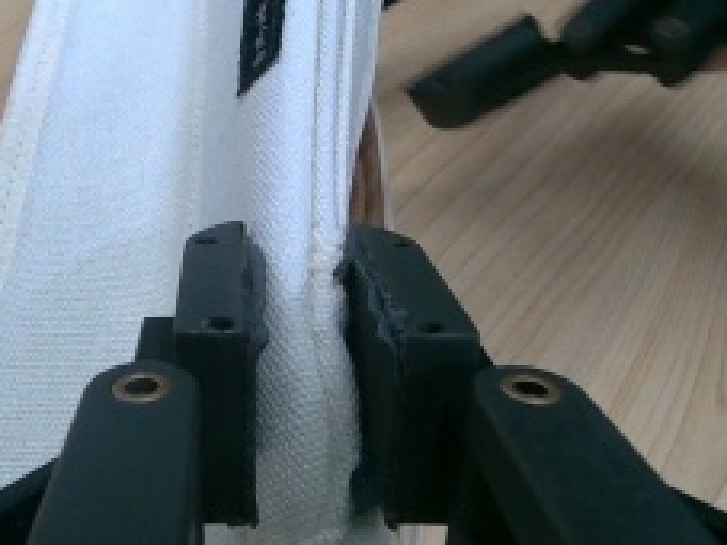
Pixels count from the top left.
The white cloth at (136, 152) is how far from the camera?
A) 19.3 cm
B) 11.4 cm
A)
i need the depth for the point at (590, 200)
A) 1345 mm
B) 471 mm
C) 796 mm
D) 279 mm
D)
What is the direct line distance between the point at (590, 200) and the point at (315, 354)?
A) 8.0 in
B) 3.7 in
A)
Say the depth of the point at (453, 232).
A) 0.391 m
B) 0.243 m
B)
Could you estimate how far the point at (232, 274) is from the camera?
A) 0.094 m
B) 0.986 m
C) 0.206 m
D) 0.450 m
A)
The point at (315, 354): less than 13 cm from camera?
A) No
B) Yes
B)
